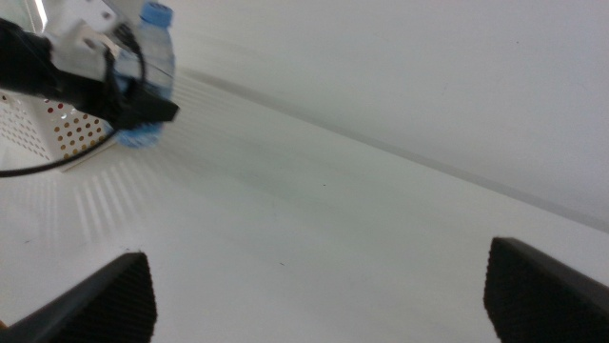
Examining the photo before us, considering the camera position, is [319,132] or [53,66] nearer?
[53,66]

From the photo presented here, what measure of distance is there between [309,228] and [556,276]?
495mm

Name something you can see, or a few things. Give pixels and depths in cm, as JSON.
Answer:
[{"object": "bottle", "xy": [156, 48], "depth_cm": 44.6}]

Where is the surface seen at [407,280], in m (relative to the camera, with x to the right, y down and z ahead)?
(0.132, 0.128, 0.518)

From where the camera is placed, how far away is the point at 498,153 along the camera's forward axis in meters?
0.67

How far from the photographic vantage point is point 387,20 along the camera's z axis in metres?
0.67

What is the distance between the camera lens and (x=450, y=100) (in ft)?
2.19

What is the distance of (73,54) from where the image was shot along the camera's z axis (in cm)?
39.6

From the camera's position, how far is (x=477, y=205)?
635 mm

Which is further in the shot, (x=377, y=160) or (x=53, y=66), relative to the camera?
(x=377, y=160)

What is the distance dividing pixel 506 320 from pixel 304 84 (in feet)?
2.46

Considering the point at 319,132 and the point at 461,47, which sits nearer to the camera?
the point at 461,47

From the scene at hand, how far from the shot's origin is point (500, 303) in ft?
0.36

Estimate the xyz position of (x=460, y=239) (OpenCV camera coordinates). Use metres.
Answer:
(0.217, 0.088, 0.577)

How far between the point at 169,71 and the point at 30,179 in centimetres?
34.5

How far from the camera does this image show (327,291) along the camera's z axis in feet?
1.65

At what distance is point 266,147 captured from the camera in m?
0.74

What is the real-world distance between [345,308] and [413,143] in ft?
1.19
